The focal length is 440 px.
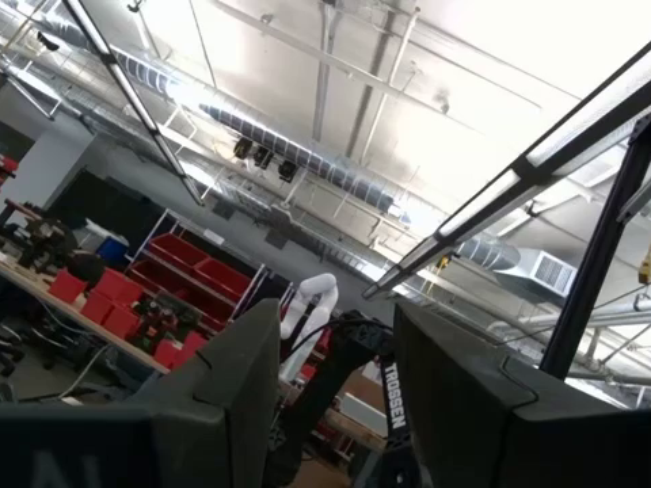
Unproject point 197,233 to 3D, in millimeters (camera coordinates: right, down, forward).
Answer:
(-1476, -116, 4978)

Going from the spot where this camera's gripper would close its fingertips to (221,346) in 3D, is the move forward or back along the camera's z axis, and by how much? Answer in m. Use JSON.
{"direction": "back", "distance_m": 0.033}

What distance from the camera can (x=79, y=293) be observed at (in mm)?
2317

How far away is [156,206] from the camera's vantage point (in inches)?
196.53

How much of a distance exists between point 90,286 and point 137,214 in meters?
2.652

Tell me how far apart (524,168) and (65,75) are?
4.740 meters

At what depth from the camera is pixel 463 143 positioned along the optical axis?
127.65 inches

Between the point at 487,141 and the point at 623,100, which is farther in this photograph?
the point at 487,141

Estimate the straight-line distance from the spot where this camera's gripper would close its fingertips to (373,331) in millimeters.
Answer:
605

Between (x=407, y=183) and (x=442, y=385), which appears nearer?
(x=442, y=385)

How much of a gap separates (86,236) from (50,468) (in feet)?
16.196

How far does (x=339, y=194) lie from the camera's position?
16.166 ft

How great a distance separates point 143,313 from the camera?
7.490 feet

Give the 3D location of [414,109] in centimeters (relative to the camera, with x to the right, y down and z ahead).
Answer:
(63.2, -96.7, 318.5)

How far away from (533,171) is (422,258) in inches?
75.50

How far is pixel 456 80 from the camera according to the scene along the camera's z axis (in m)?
2.790

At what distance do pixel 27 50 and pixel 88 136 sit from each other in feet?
3.402

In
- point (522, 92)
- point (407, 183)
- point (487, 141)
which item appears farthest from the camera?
point (407, 183)

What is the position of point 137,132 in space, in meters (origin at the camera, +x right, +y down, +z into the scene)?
(-2.136, -1.270, 4.879)

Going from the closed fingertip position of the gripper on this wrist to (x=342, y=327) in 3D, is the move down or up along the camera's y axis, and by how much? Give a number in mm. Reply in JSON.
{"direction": "down", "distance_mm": 117}

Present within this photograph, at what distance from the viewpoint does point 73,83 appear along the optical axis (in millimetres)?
4700

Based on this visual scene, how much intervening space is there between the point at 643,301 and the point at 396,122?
7.257ft

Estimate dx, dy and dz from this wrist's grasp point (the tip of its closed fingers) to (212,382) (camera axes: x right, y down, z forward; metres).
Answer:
(-0.021, 0.000, -0.046)

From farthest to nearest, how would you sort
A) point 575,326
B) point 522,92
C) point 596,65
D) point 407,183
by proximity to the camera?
point 407,183 → point 522,92 → point 596,65 → point 575,326

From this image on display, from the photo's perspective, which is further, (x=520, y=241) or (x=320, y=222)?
(x=320, y=222)

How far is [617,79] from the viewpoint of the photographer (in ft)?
4.765

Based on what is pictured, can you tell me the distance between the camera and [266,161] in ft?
15.305
